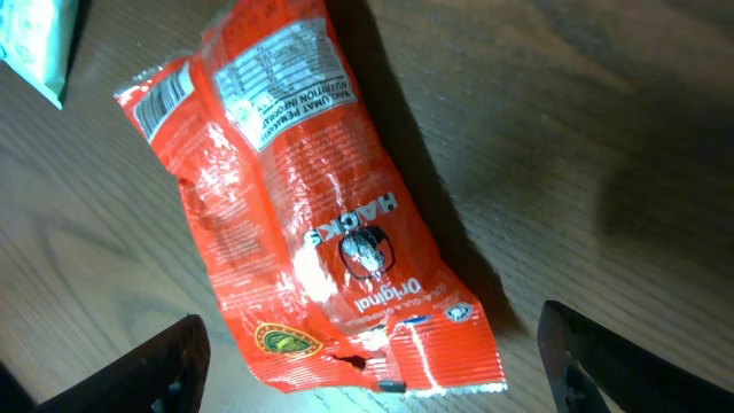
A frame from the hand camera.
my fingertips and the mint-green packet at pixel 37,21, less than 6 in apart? No.
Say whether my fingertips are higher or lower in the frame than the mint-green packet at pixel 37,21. Lower.
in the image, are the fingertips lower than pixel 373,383 No.
